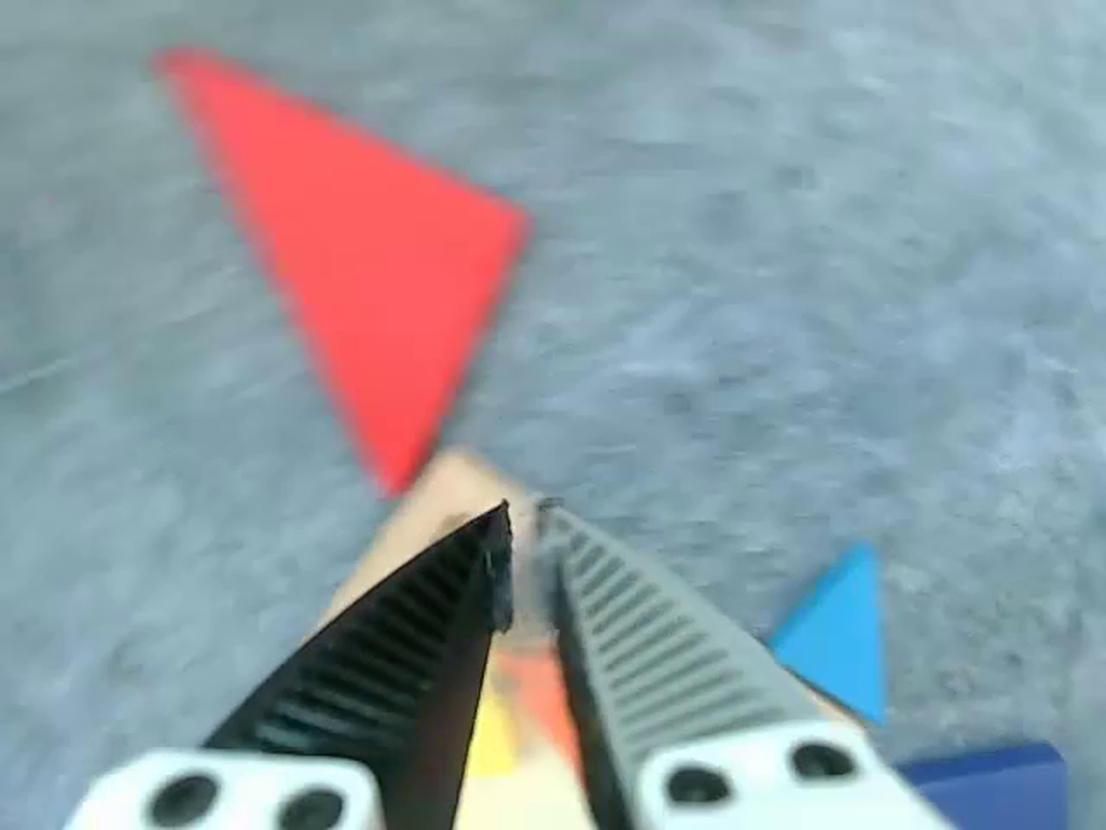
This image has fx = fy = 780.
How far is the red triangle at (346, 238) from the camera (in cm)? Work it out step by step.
Real size ≈ 4.5 cm
Endpoints: (274, 277), (456, 181)
Apparent size = √((456 - 274)² + (277 - 181)²) = 206 px
Depth = focal length · real size / apparent size = 780 · 4.5 / 206 = 17.0 cm
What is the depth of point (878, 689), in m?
0.187
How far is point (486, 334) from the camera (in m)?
0.169
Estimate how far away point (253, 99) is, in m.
0.156
